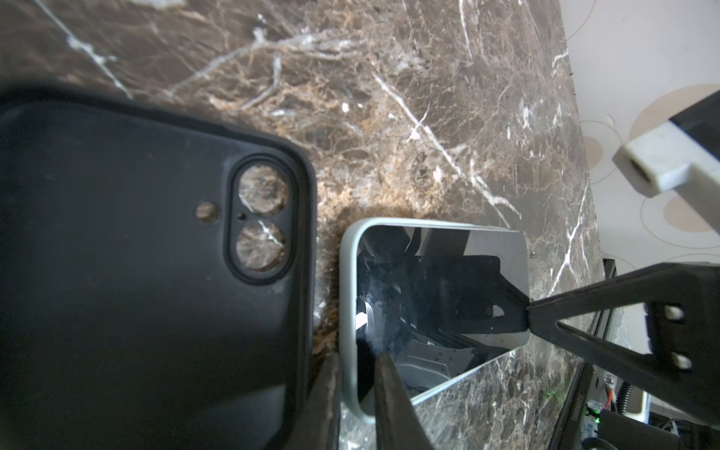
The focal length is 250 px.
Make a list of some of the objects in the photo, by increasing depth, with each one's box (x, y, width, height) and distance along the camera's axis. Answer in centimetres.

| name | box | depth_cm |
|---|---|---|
| black phone case | [0, 86, 316, 363] | 6.3 |
| smartphone | [339, 218, 191, 205] | 12.7 |

